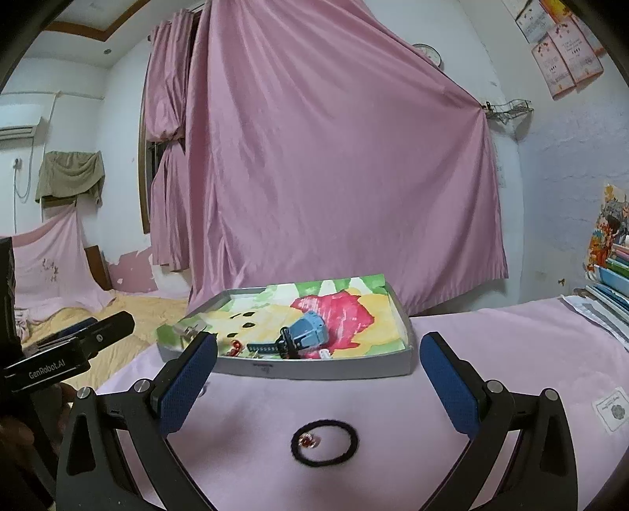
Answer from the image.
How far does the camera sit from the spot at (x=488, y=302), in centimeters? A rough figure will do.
110 cm

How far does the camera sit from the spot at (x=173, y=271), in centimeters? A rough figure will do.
155 cm

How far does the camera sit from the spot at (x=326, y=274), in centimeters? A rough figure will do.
110 cm

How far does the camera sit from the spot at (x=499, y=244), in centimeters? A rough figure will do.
94 cm

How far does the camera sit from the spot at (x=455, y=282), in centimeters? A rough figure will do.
101 cm

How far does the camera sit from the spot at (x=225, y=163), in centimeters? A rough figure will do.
106 cm

